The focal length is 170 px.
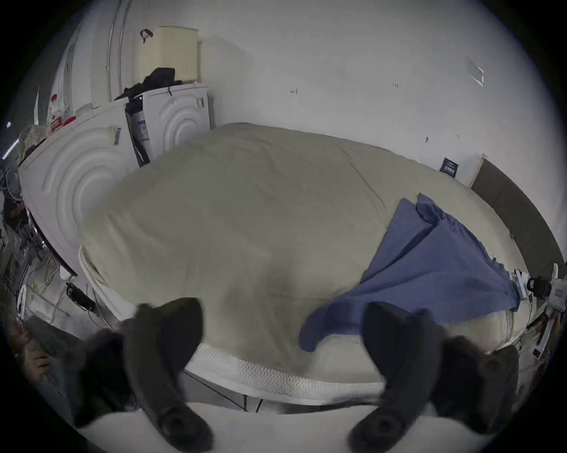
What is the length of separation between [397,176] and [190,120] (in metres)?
1.147

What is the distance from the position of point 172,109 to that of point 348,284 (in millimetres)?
1067

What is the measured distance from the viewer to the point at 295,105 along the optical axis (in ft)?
2.994

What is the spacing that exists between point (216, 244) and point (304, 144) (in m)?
0.618

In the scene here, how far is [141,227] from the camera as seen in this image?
0.917 feet

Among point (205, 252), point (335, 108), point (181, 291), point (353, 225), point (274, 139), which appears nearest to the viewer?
point (181, 291)

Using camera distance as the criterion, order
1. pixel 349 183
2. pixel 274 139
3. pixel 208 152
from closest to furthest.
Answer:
pixel 349 183 → pixel 208 152 → pixel 274 139

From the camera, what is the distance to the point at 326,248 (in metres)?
0.282

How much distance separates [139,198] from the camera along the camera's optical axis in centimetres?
35.2

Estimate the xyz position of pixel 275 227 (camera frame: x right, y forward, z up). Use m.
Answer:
(-0.016, 0.311, -0.001)

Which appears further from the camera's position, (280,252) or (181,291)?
(280,252)

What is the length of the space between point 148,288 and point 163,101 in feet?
2.932

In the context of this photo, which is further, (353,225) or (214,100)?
(214,100)

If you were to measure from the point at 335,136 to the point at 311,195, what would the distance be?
852mm

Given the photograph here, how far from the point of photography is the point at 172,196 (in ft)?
1.182

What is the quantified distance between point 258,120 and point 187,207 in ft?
3.283

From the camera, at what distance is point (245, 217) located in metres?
0.325

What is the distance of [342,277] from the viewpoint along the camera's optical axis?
9.57 inches

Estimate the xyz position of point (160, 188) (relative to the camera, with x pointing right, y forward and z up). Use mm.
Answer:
(-354, 388, 113)

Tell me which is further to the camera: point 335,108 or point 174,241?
point 335,108

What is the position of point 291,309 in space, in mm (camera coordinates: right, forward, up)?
(10, 207, -111)

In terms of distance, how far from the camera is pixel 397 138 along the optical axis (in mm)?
859

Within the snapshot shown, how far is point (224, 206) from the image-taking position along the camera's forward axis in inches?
13.58
